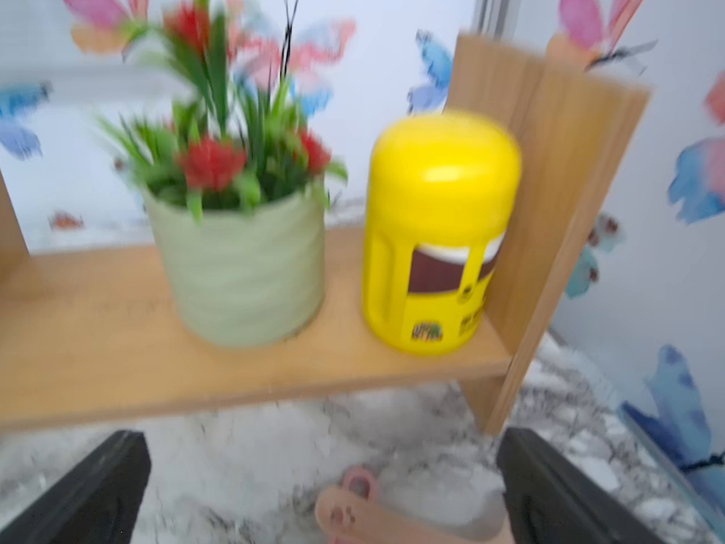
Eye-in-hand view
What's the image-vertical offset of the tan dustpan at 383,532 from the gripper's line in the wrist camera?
down 5.7 inches
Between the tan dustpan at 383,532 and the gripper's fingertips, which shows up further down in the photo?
the tan dustpan at 383,532
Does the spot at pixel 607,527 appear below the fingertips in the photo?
yes
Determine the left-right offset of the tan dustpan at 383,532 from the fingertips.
right 1.5 inches
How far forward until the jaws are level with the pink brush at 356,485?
approx. 3.6 inches
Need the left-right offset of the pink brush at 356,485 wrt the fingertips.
right 1.1 inches
